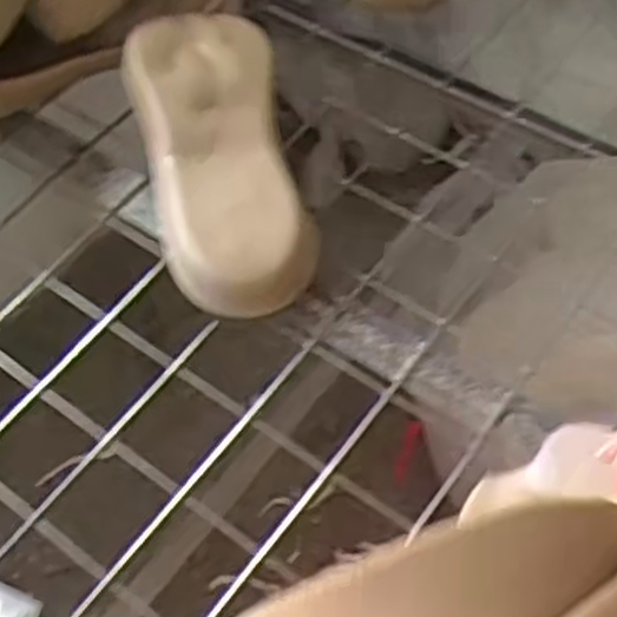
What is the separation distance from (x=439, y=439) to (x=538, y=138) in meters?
1.181

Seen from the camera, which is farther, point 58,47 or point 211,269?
point 58,47

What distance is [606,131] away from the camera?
5.488ft

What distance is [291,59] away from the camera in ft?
4.796

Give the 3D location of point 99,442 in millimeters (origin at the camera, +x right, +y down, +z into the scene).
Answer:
(-134, 86, 585)

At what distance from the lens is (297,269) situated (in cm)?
62.7

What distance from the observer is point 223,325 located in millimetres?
631

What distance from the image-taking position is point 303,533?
551mm

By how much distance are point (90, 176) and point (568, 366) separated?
478 millimetres

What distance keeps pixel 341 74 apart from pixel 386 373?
96.9 cm

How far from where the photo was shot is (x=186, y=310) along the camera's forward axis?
0.652 meters

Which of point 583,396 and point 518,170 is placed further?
point 518,170

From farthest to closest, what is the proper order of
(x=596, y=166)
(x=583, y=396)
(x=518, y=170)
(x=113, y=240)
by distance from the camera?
(x=518, y=170) → (x=596, y=166) → (x=583, y=396) → (x=113, y=240)

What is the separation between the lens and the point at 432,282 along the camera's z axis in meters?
1.265

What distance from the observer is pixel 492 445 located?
1.912 ft

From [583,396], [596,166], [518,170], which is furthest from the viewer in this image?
[518,170]

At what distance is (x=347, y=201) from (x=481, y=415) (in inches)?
45.59

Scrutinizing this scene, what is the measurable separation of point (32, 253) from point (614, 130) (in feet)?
4.144

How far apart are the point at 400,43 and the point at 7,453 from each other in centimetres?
103.7

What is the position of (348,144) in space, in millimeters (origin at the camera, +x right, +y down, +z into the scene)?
(69, -281, 1584)

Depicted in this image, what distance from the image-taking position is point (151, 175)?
694 mm

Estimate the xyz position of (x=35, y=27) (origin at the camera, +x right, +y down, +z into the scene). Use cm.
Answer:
(-21.7, -22.3, 73.2)
